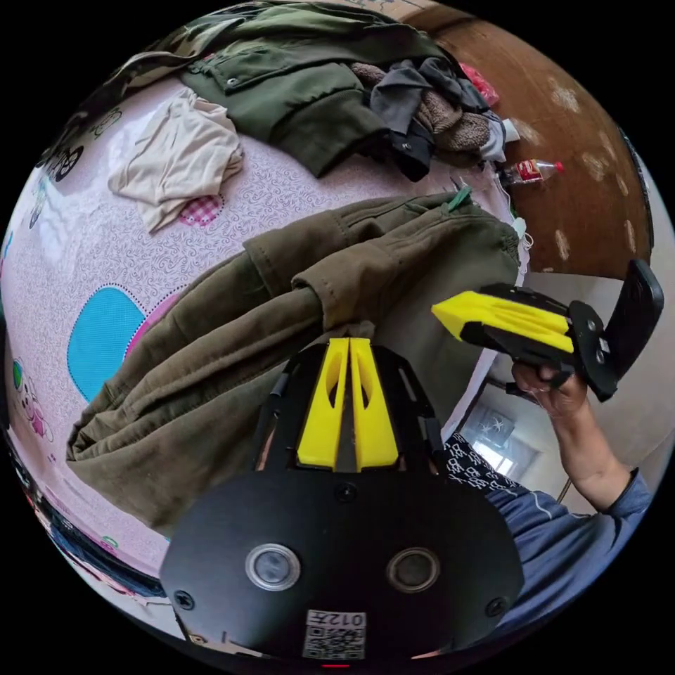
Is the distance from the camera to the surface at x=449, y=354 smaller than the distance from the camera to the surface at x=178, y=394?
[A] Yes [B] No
B

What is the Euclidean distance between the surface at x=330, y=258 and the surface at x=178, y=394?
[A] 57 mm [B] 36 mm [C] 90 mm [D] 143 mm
D

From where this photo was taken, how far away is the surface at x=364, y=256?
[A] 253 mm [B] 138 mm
B

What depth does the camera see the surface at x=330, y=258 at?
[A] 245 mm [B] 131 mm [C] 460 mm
B

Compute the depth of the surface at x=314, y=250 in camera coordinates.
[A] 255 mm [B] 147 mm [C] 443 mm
B

